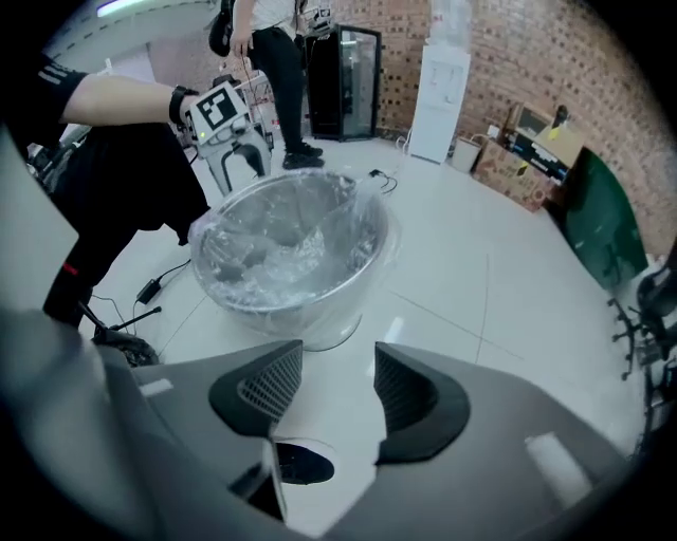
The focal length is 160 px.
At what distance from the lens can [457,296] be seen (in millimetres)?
438

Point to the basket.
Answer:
[288, 254]

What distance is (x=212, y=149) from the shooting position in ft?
0.643

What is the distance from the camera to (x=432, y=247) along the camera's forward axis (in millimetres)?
550

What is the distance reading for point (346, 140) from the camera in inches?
52.82

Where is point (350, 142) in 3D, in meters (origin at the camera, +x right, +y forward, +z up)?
(0.119, 1.332, 1.215)

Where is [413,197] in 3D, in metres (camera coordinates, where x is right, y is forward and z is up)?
(0.383, 0.739, 0.354)

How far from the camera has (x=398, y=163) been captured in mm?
997

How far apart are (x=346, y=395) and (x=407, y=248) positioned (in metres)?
0.494

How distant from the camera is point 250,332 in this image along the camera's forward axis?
1.340 feet

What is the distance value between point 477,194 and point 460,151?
425 millimetres

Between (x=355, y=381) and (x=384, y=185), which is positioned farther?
(x=384, y=185)

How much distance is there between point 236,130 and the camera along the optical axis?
19.9cm

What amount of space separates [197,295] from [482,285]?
103.8 centimetres

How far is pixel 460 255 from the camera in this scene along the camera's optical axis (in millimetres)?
527

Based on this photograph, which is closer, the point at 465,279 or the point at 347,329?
the point at 347,329

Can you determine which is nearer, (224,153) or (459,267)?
(224,153)

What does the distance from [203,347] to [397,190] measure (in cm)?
105.3
